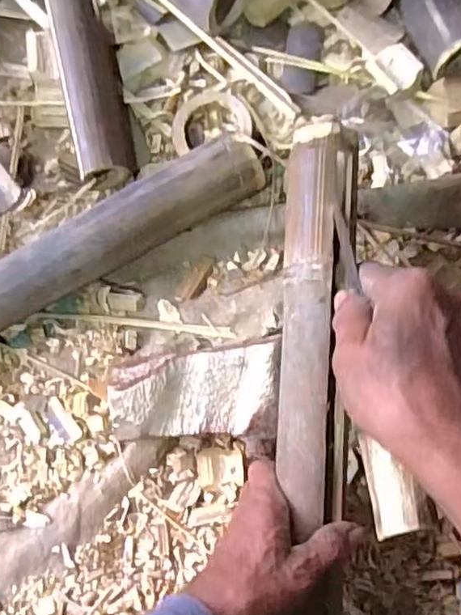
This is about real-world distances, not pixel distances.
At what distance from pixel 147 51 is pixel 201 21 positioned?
6.1 cm

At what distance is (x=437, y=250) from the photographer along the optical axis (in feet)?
1.848

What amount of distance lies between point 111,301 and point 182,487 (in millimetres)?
182

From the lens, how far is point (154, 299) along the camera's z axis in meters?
0.569

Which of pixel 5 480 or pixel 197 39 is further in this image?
pixel 197 39

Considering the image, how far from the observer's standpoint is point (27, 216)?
59.9 centimetres

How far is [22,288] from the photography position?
52.1cm

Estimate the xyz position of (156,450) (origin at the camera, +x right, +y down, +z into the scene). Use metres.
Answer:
(-0.066, 0.127, 0.531)

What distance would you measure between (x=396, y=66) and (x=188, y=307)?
27.8 centimetres

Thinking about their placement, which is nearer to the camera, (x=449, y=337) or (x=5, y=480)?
(x=449, y=337)

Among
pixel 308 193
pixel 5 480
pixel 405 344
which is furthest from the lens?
pixel 5 480

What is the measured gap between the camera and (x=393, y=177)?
23.00 inches

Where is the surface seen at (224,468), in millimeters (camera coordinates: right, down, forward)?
(-6, 140, 522)

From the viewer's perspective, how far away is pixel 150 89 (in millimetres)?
625

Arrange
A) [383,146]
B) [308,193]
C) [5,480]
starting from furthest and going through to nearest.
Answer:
1. [383,146]
2. [5,480]
3. [308,193]

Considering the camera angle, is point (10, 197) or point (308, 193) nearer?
point (308, 193)

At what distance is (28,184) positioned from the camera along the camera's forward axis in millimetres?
615

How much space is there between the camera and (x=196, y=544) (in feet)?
1.682

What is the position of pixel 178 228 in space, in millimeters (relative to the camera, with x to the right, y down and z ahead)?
(-46, -64, 548)

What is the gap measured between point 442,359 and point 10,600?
16.54 inches

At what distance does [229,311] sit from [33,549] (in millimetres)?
274

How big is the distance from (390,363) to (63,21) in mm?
448

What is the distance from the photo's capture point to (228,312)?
0.561 m
